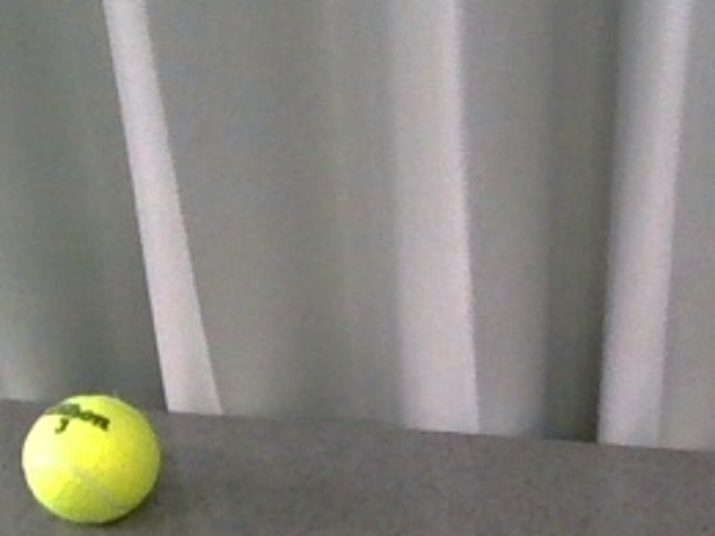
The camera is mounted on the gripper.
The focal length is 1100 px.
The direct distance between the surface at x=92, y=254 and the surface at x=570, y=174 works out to 12in.
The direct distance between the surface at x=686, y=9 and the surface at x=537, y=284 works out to 7in.
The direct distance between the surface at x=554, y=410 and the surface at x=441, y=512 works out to 5in.
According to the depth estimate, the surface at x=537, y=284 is 25in from the camera.
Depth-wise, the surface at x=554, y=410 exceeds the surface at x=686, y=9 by 6in.
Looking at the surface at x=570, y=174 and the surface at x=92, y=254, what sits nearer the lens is the surface at x=570, y=174.
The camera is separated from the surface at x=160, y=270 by 27in.
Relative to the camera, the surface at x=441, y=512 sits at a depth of 24in.
